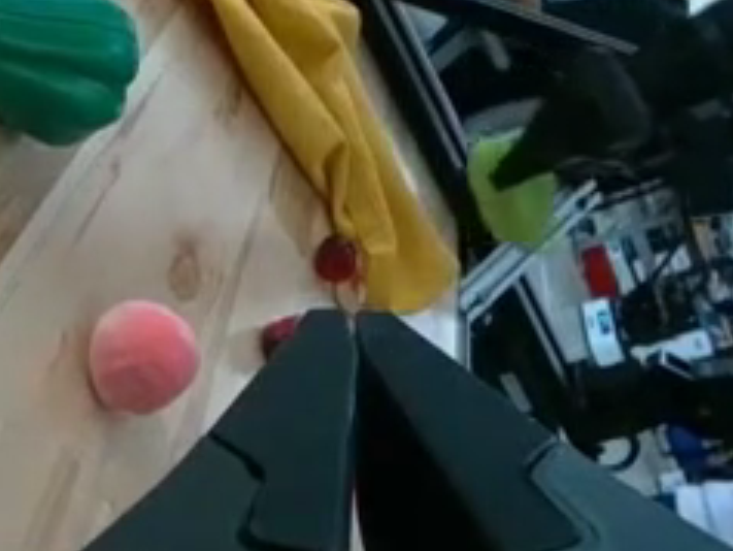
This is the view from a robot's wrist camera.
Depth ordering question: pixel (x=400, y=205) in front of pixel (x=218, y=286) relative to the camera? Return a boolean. False
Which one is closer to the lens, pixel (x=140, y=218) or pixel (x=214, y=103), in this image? Pixel (x=140, y=218).
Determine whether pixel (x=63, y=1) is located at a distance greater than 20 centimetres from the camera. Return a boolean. True
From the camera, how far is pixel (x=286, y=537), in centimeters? 6 centimetres.
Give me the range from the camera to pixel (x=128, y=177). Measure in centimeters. 36 centimetres.
